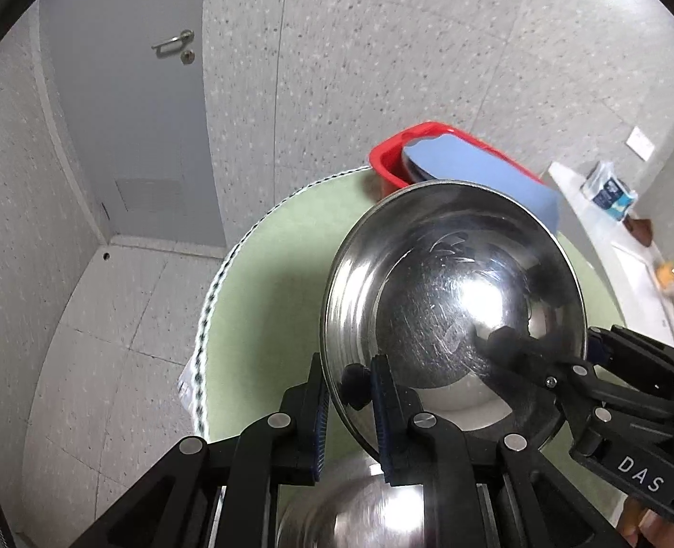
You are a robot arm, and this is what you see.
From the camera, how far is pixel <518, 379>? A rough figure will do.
14 centimetres.
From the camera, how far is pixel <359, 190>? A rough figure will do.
38 centimetres.
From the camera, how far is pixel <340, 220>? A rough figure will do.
34 centimetres.
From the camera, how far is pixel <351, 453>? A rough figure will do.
18 centimetres.
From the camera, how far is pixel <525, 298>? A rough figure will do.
15 centimetres.
